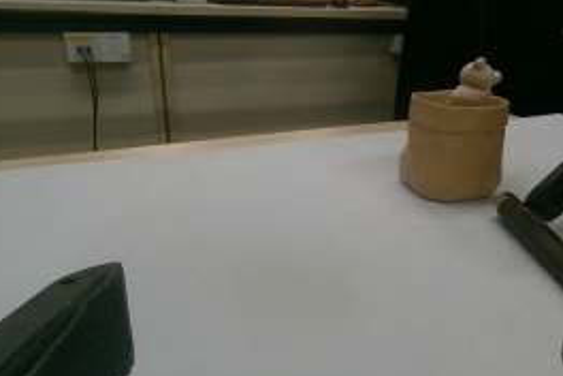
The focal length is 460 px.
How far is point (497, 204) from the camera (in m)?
0.380
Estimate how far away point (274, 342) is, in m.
0.226
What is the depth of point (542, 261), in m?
0.295
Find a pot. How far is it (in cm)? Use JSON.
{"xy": [455, 148], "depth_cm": 35.5}
